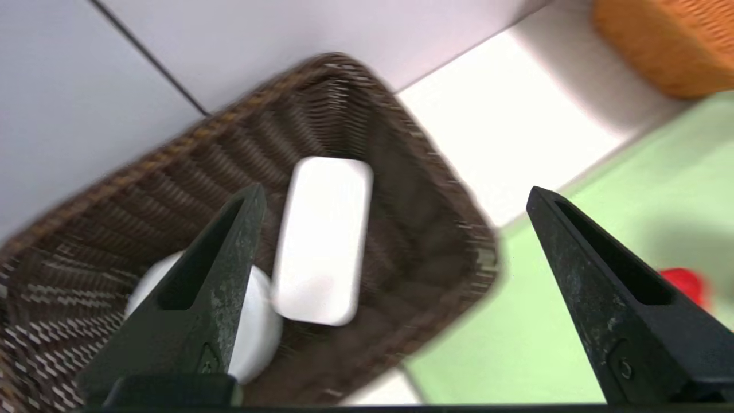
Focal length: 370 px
The distance between the camera and the flat white box near (323, 240) comes out to 282 millimeters.
The distance between the camera and point (250, 109) comes out to 257 millimeters.
The distance between the camera and the white round disc near (261, 332) comes out to 268 millimeters.
The distance between the camera and point (498, 187) comes out to 332 millimeters.
The distance between the camera and point (41, 359) comes out to 241 millimeters.
The distance between the camera and point (447, 26) comes out to 332 millimeters.
